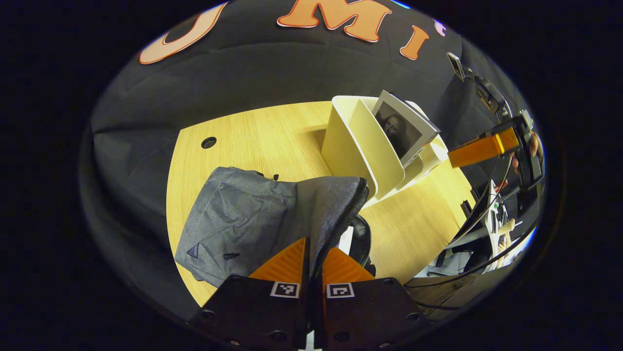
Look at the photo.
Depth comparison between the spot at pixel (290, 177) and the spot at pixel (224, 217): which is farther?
spot at pixel (290, 177)
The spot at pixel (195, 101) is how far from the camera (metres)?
0.351
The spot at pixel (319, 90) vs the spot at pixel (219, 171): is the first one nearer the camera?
no
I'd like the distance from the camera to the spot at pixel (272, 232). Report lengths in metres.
0.284
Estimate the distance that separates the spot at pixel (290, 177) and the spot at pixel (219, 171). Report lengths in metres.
0.182
